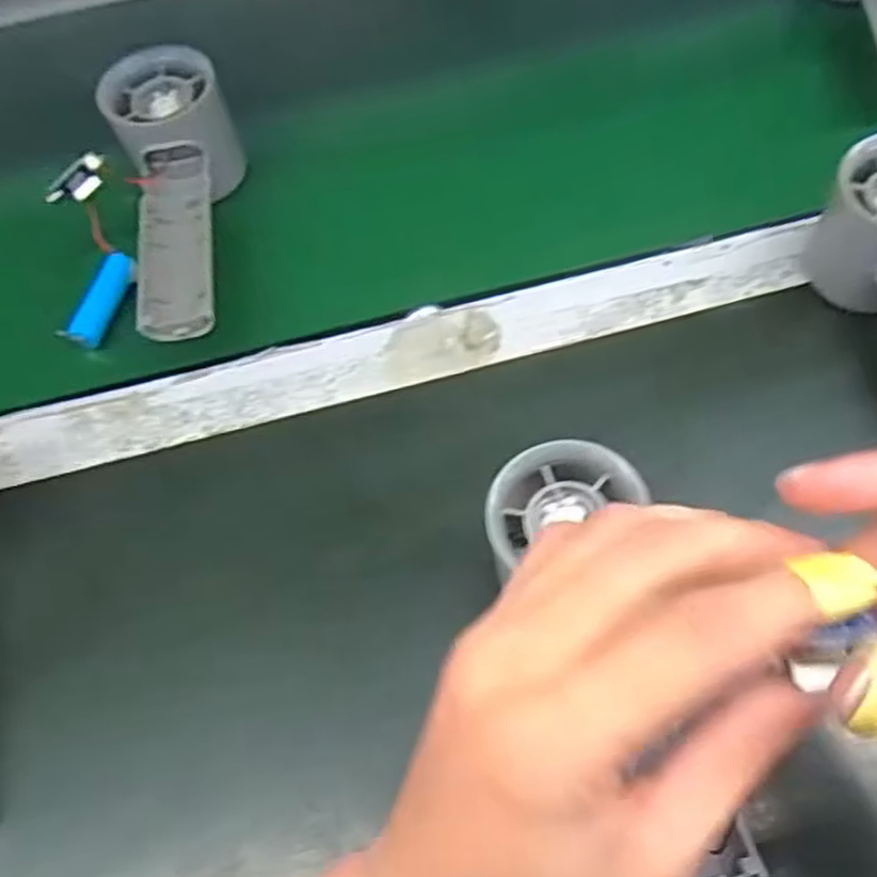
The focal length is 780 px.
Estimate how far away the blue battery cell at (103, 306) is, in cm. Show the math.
Edges: (126, 255), (78, 344)
Real size ~ 5.1 cm
Apparent size = sqrt((126 - 78)**2 + (344 - 255)**2) = 101 px
Distance = focal length * real size / apparent size = 780 * 5.1 / 101 = 39.4 cm
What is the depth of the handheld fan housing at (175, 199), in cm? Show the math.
Edges: (156, 45), (207, 335)
Real size ~ 14.7 cm
Apparent size = sqrt((207 - 156)**2 + (335 - 45)**2) = 294 px
Distance = focal length * real size / apparent size = 780 * 14.7 / 294 = 39.0 cm
